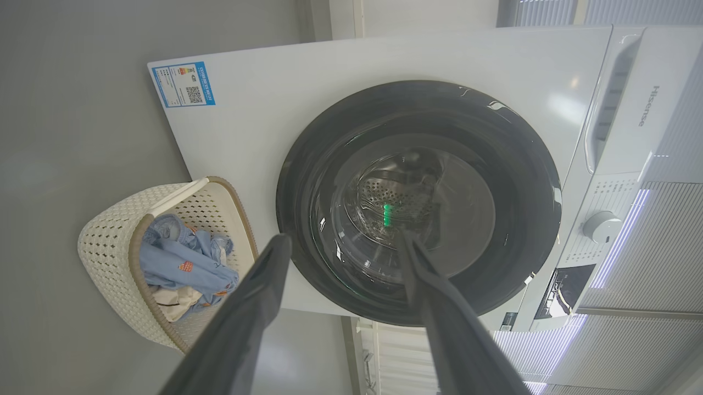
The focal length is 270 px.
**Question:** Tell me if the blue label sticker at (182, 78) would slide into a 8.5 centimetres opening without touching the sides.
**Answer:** Yes.

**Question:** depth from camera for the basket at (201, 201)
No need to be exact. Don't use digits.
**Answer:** Fifty-one centimetres.

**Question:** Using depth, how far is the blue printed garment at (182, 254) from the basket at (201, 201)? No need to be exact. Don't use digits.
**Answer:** Eleven centimetres.

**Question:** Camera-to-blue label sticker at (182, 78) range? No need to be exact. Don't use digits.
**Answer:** Forty-four centimetres.

